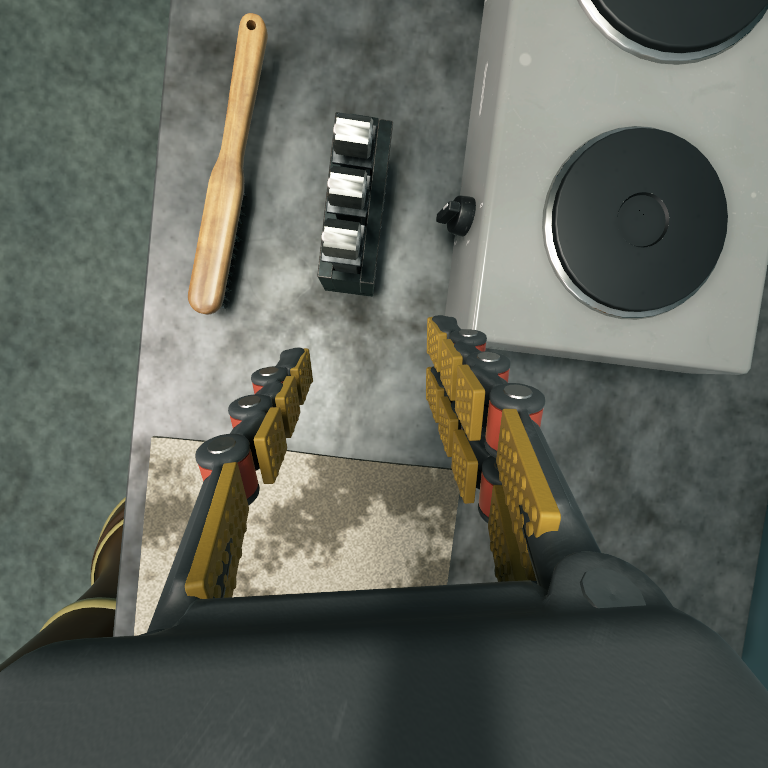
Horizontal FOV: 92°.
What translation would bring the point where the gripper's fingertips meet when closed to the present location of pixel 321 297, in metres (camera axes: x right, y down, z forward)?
(-0.058, -0.087, 0.213)

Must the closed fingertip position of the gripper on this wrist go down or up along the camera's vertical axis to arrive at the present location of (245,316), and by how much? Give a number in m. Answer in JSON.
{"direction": "up", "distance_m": 0.067}

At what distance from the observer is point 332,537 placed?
1.282ft

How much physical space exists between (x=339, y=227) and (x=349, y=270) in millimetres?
72

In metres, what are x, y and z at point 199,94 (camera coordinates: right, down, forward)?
(-0.182, -0.285, 0.366)

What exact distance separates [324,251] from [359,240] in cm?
2.4

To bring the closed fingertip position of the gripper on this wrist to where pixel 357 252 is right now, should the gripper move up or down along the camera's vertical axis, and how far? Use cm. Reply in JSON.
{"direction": "up", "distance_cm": 8.5}

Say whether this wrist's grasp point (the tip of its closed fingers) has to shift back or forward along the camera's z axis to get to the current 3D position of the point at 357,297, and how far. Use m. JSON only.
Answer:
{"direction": "forward", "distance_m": 0.215}

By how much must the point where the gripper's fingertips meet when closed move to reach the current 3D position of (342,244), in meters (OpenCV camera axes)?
(-0.020, -0.088, 0.072)

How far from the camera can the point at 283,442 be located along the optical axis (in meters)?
0.131

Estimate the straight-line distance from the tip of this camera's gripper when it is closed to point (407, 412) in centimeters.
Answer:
22.8

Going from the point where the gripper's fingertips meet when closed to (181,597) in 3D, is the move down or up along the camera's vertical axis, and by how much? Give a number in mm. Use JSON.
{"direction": "down", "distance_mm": 43}

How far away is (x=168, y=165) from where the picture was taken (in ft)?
1.208

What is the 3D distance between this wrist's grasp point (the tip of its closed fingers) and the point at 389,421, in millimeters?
227

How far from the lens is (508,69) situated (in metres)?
0.307

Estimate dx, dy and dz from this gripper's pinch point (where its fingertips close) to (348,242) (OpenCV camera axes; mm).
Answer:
(-16, -89, 72)

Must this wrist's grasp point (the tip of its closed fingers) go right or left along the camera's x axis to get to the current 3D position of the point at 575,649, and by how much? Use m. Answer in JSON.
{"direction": "right", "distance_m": 0.028}

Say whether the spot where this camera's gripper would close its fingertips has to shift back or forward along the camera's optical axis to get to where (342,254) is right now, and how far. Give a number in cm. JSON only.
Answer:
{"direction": "forward", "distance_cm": 8.0}

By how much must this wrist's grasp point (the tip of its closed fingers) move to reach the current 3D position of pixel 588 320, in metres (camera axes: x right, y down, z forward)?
(0.183, -0.052, 0.152)
